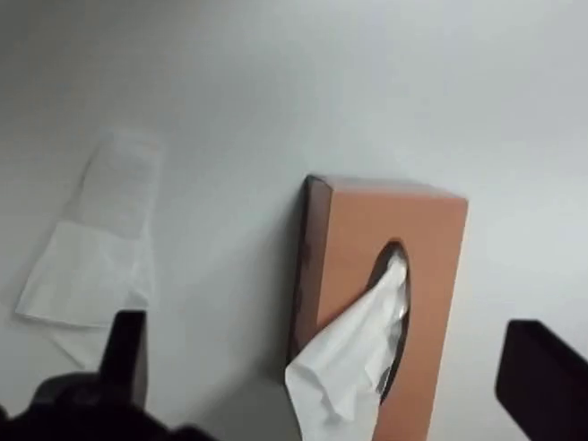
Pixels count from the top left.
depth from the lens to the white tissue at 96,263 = 67cm.
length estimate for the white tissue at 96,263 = 23cm.
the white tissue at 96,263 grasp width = 11cm.
